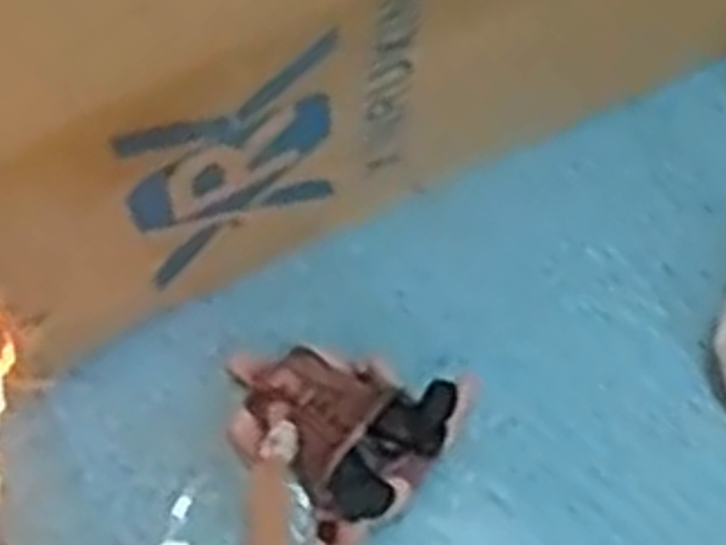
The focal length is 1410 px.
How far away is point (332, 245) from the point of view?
379 mm

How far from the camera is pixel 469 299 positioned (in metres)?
0.373

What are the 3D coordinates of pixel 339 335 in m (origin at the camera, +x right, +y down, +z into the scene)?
(-0.006, 0.016, 0.373)

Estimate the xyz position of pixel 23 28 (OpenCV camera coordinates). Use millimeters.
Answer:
(-52, -38, 220)

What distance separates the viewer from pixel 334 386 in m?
0.343

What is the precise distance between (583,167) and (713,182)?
37 mm

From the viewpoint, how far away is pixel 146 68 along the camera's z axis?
251mm

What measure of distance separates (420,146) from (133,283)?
7.9cm

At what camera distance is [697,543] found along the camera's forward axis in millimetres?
348

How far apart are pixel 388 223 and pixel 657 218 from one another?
0.247 ft

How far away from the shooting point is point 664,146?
391 millimetres

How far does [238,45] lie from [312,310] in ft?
0.410

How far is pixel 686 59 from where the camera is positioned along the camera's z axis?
1.280ft

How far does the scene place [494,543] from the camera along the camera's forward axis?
34.6cm

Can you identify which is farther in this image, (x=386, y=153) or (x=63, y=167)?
(x=386, y=153)

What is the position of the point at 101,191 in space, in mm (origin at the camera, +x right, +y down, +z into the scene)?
(-52, -16, 284)

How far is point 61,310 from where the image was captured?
0.325 m

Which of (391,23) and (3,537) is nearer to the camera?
(391,23)

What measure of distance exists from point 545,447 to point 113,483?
0.356 feet
